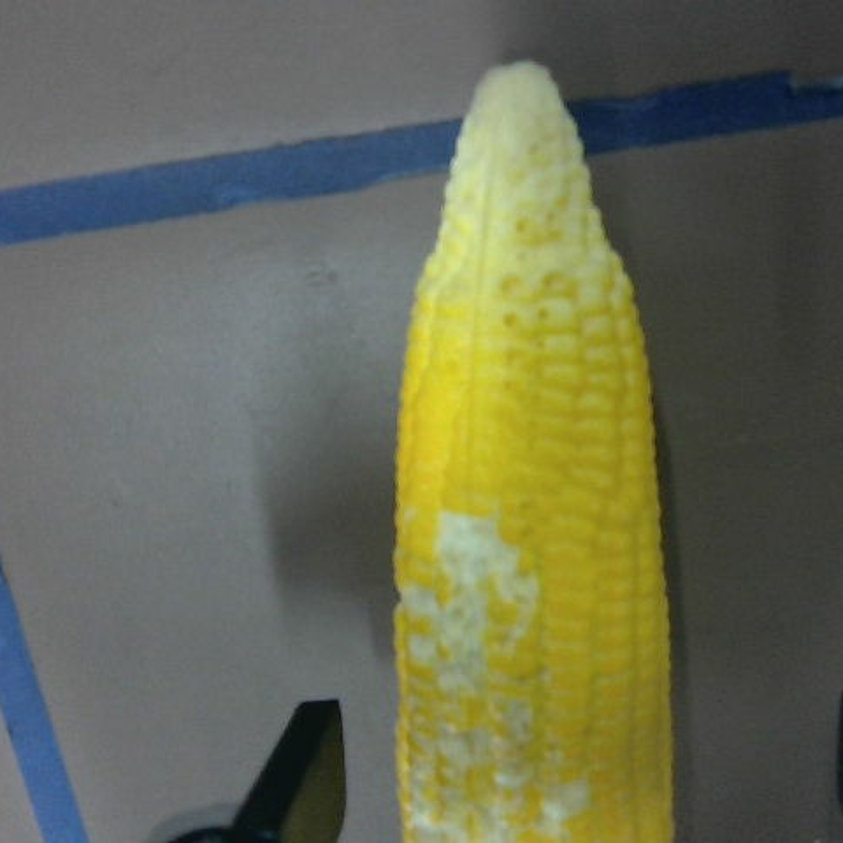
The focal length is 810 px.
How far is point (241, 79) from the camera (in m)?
0.136
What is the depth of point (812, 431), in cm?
15.2
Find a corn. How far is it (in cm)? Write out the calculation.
Location: (534, 736)
Edges: (397, 456), (652, 452)
Size in pixels = sqrt((652 - 397)^2 + (456 - 452)^2) = 255 px
Physical size ≈ 4.0 cm
Distance from the camera = focal length * physical size / size in pixels = 810 * 4.0 / 255 = 12.7 cm
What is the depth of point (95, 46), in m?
0.134
